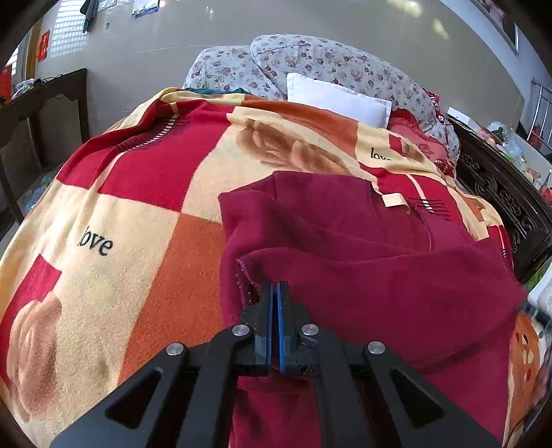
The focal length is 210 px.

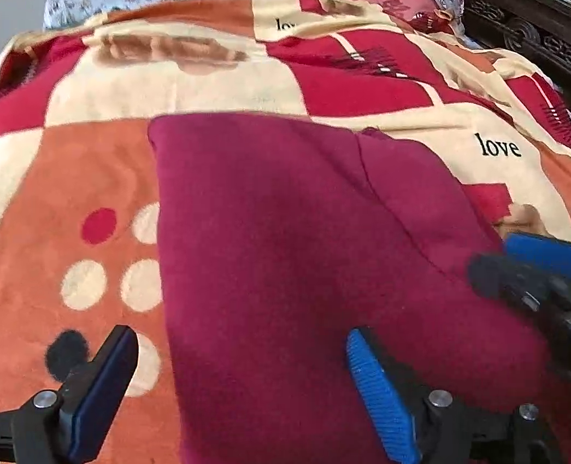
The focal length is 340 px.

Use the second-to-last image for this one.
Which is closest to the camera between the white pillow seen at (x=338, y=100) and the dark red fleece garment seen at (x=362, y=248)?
The dark red fleece garment.
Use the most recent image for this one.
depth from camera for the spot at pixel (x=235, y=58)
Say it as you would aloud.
Three hundred forty-five millimetres.
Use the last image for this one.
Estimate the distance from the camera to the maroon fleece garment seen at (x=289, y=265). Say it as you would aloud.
One hundred twenty-nine millimetres.
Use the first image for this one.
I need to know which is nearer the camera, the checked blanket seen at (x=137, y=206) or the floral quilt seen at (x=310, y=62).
The checked blanket.
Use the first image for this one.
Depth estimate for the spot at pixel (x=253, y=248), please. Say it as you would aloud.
One hundred forty millimetres.
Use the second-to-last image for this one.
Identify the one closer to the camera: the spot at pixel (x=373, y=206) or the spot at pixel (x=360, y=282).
The spot at pixel (x=360, y=282).
